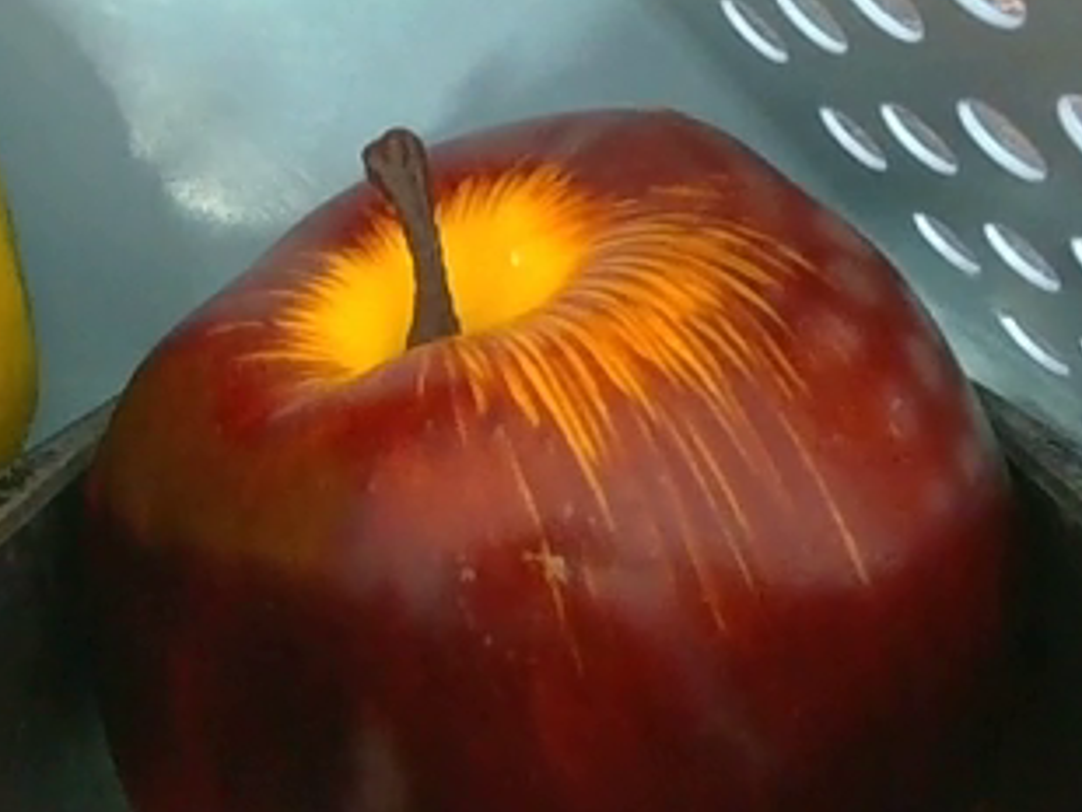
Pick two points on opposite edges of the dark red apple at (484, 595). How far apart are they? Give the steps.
Actual size ≈ 6.6 cm
Edges: (96, 595), (1006, 595)
Size in the image = 1006 − 96 = 910 px
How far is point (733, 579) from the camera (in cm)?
8.4
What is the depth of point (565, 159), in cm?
10.7
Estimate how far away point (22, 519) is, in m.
0.102
